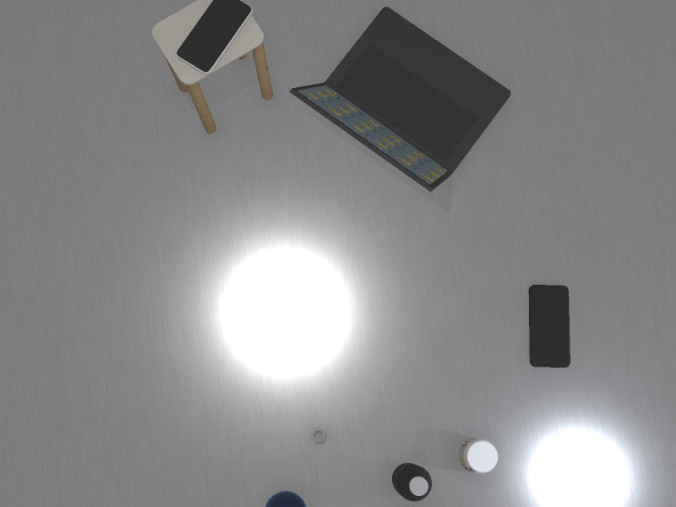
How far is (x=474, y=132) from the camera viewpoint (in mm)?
1837

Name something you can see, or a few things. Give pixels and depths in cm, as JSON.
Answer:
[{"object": "phone", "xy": [549, 326], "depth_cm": 176.8}, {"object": "laptop", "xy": [408, 99], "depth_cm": 185.0}]

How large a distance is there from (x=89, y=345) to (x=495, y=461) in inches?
30.78

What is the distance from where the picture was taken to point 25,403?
1.748 metres

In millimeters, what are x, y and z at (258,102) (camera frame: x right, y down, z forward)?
(-159, -301, 1861)

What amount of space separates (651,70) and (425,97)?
0.461 metres

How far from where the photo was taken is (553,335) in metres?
1.765

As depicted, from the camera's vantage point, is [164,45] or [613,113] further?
[613,113]

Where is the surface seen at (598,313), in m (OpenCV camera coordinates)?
(0.497, 0.115, 1.781)

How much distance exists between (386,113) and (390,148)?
0.156 meters

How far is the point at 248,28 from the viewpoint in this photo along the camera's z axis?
160.0 cm

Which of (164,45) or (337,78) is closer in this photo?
(164,45)

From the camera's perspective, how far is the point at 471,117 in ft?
6.041

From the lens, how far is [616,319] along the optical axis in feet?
5.836

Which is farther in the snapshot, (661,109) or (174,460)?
(661,109)

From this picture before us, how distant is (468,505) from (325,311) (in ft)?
1.461

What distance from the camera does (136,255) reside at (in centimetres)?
180.2

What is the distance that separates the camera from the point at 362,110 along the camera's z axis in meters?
1.836
